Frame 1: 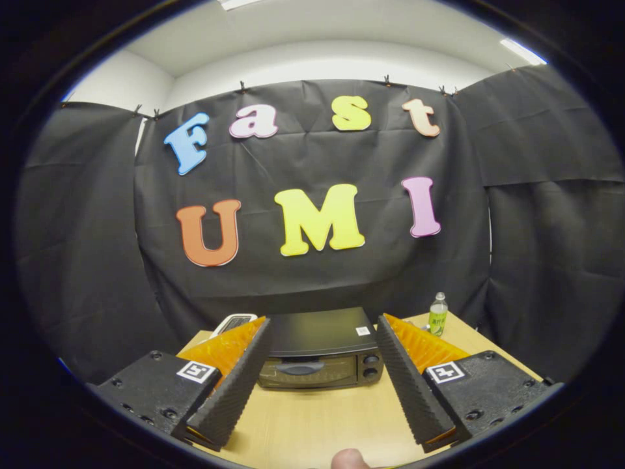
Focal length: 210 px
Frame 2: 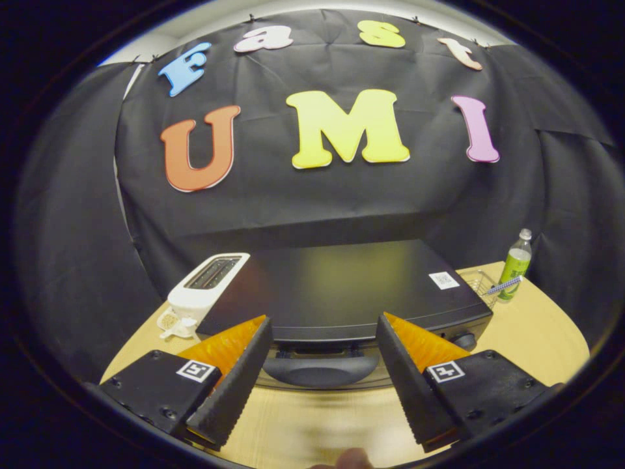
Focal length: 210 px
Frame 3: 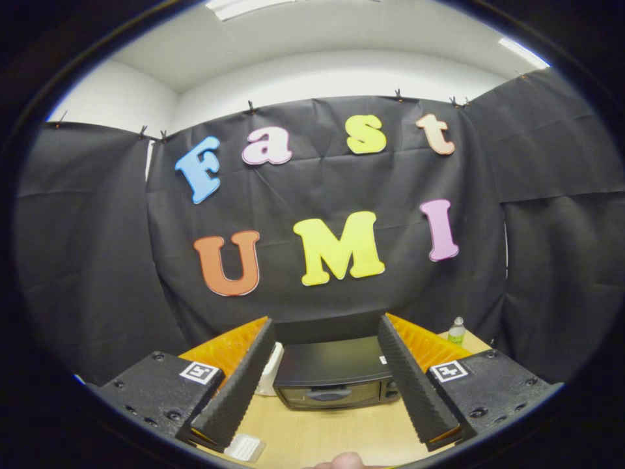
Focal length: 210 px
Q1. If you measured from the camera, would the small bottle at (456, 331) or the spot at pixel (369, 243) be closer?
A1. small bottle at (456, 331)

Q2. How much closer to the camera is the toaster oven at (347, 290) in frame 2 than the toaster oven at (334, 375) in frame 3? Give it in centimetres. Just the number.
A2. 18.3

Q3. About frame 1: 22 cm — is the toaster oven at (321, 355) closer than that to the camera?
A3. Nope.

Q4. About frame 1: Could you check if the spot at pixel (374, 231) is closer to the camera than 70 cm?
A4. Nope.

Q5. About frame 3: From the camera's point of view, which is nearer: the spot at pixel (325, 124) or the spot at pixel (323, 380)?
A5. spot at pixel (323, 380)

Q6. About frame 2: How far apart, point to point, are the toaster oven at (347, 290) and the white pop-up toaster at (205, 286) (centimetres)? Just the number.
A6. 23.3

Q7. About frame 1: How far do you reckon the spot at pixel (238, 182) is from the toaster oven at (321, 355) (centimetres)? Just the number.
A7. 81.0

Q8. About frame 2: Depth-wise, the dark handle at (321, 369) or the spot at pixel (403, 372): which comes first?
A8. spot at pixel (403, 372)

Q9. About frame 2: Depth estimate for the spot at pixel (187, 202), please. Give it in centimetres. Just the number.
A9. 59.4

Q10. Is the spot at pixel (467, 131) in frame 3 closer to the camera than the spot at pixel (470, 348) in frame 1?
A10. Nope.

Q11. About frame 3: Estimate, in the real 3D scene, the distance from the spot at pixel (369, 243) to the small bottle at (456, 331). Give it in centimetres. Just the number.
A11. 53.8

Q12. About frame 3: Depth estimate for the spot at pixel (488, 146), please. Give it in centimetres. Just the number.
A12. 82.9

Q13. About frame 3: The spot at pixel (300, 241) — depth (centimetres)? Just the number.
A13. 88.5

